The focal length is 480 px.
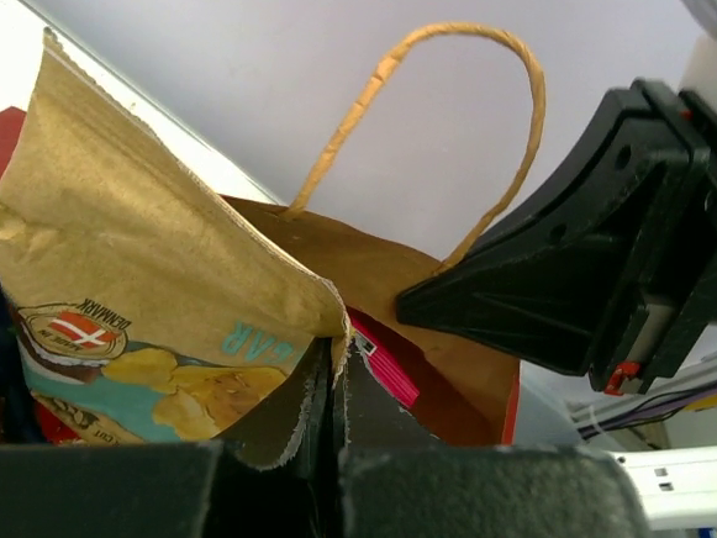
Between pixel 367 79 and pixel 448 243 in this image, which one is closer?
pixel 367 79

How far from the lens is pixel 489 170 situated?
563mm

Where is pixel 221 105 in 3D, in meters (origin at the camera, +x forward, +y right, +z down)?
(0.576, -0.165, -0.196)

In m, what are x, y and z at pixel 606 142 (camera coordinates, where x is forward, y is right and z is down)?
(0.160, 0.084, -0.043)

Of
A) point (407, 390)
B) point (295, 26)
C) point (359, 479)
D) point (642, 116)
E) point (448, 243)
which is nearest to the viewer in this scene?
point (359, 479)

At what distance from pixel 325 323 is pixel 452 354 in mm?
115

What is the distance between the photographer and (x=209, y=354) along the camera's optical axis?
159 mm

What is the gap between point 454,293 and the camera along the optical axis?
19.5 cm

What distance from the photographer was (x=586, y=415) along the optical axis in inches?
29.59

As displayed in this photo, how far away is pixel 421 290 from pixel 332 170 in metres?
0.424

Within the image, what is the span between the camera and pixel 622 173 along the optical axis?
0.470 feet

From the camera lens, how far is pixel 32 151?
13.0 cm

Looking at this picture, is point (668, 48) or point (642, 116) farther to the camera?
point (668, 48)

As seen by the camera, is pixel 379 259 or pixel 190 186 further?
pixel 379 259

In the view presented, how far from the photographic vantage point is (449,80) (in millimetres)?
510

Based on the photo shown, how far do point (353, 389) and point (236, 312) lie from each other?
63 millimetres

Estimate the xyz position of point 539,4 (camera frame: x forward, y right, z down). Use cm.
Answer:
(44.4, 17.1, -25.0)

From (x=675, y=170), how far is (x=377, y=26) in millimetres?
430

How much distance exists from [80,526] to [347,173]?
586mm

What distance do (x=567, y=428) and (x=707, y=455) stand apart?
40.0 centimetres

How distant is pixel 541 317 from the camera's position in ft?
0.613

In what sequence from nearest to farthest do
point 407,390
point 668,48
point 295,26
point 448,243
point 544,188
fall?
point 544,188, point 407,390, point 668,48, point 295,26, point 448,243

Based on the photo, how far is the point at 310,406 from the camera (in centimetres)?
9.1
